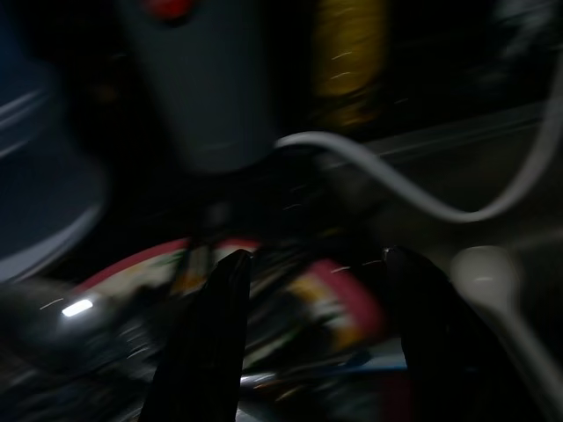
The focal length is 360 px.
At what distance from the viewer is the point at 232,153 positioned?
1.115ft

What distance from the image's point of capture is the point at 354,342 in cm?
18.0

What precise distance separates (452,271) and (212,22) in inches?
16.89

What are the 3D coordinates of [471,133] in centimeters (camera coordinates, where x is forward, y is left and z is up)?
(40.7, -21.2, 8.7)

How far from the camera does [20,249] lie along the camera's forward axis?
0.870 ft

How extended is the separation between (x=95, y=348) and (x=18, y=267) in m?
0.139

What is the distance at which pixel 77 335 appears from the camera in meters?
0.166

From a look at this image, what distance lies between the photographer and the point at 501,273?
1.579 ft

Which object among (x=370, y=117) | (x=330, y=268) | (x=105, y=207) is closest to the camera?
(x=330, y=268)

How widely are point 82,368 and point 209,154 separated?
22.0 centimetres

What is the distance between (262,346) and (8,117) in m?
0.211

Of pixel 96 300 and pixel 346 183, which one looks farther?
pixel 346 183

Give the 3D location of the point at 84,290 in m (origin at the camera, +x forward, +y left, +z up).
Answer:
(0.226, 0.127, -0.052)

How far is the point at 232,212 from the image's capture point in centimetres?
28.7

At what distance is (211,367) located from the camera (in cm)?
6.9

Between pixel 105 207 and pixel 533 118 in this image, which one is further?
pixel 533 118

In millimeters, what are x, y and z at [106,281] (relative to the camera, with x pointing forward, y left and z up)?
(228, 114, -46)

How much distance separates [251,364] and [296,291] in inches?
1.99

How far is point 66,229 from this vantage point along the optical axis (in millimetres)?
282

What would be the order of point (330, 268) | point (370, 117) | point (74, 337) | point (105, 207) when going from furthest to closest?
point (370, 117), point (105, 207), point (330, 268), point (74, 337)

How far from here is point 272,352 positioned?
0.587 ft

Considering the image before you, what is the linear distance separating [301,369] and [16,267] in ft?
0.730

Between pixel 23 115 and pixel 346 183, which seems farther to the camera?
pixel 346 183
